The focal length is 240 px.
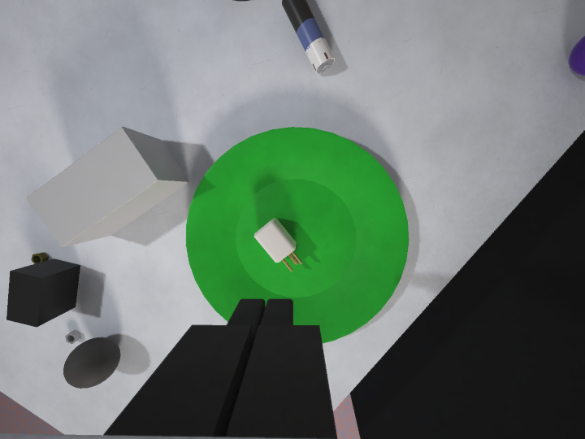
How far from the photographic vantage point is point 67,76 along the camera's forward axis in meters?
0.257

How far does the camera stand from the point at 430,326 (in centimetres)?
70.3

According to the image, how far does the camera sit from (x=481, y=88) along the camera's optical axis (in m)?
0.240

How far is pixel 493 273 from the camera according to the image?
0.637m

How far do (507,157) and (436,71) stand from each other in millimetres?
113

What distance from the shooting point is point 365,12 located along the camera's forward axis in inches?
9.30

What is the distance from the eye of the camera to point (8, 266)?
288mm

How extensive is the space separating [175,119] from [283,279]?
0.209 meters

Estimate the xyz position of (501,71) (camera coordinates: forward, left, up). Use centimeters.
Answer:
(23.7, -20.6, 14.5)

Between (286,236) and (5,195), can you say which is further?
(5,195)

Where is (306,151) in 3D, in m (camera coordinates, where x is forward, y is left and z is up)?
(0.242, -0.014, 0.068)

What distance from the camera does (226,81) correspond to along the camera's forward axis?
0.250 metres

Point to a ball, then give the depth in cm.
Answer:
(92,362), 25.2 cm

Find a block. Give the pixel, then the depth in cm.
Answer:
[42,292], 24.5 cm

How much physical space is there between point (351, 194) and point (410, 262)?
0.101 m

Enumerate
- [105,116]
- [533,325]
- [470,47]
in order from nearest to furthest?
[470,47]
[105,116]
[533,325]

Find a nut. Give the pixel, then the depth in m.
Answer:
[73,336], 0.288 m

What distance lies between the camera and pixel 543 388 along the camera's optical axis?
414 mm

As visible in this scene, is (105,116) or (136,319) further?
(136,319)

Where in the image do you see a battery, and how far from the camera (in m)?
[309, 34], 0.222 m

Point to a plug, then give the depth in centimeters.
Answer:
(277,242), 23.7 centimeters

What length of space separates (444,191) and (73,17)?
0.427m

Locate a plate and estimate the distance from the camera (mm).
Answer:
[319,215], 259 mm
